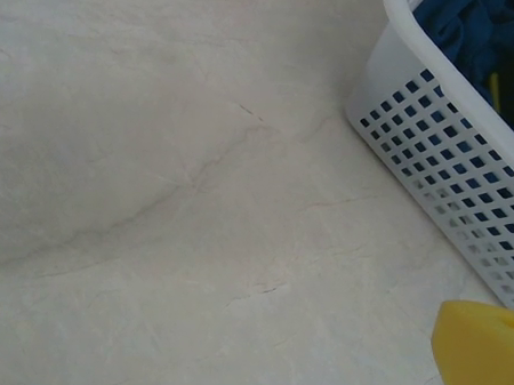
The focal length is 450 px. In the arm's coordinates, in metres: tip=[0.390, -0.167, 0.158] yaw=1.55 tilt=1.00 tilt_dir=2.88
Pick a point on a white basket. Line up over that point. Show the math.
White basket: at (512, 218)
Spot straight below the gripper: (105, 369)
Gap right in the picture: about 0.196 m
Gap up in the picture: about 0.070 m
Picture right, in the arm's axes = (cos(yaw), sin(yaw)) = (cos(1.55), sin(1.55)) = (0.021, 1.000)
Picture up, in the arm's axes = (-sin(yaw), cos(yaw)) = (-1.000, 0.021)
Move = gap right * picture right + gap up * picture up = 0.196 * (0.021, 1.000) + 0.070 * (-1.000, 0.021) = (-0.066, 0.197) m
New position = tip + move = (0.390, -0.167) + (-0.066, 0.197) = (0.324, 0.030) m
Length of the move = sqrt((-0.066)^2 + 0.197^2) = 0.208 m
Lined up to begin with (within 0.02 m)? 0.208 >= 0.02, so no
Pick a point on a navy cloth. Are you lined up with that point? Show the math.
Navy cloth: at (502, 3)
Spot straight below the gripper: (105, 369)
Gap right in the picture: about 0.228 m
Gap up in the picture: about 0.220 m
Picture right, in the arm's axes = (cos(yaw), sin(yaw)) = (cos(1.55), sin(1.55)) = (0.021, 1.000)
Picture up, in the arm's axes = (-sin(yaw), cos(yaw)) = (-1.000, 0.021)
Move = gap right * picture right + gap up * picture up = 0.228 * (0.021, 1.000) + 0.220 * (-1.000, 0.021) = (-0.215, 0.233) m
New position = tip + move = (0.390, -0.167) + (-0.215, 0.233) = (0.175, 0.066) m
Length of the move = sqrt((-0.215)^2 + 0.233^2) = 0.317 m
Lined up (within 0.02 m)? 0.317 >= 0.02, so no
